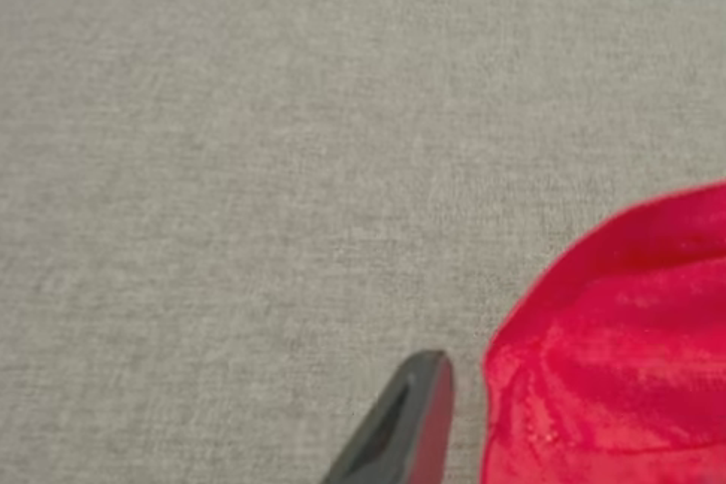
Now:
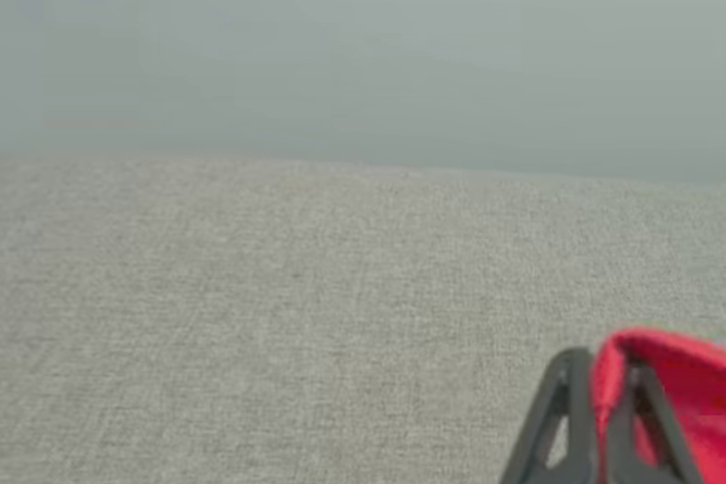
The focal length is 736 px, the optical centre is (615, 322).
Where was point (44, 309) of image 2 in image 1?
[98, 3]
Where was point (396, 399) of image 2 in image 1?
[437, 80]
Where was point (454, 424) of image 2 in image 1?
[493, 103]
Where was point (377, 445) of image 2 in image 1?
[419, 115]
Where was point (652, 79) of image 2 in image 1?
out of view
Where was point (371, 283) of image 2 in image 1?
out of view
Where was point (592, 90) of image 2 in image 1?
out of view
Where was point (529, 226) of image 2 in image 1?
out of view
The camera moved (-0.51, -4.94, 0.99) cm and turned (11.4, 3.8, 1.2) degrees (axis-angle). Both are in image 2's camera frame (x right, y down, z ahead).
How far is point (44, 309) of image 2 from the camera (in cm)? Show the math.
Match in image 1: (98, 3)
Lens distortion: too large to triangulate
Depth ≈ 22.7 cm
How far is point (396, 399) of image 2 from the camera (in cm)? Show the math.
Match in image 1: (437, 80)
Lens distortion: small
Without the rotation = (437, 80) rotated by (-11.4, -3.8, -1.2) degrees = (390, 236)
Disparity in y = 236 − 399 = -163 px
Pixels from centre = 236 − 322 = -86 px
Depth = (focal length × move down − pixels from centre × move ahead) / disparity = (736 × (-4.94) − (-86) × 0.99) / (-163) = (-3635.84 − (-85.14)) / (-163) = -3550.7 / (-163) = 21.8 cm
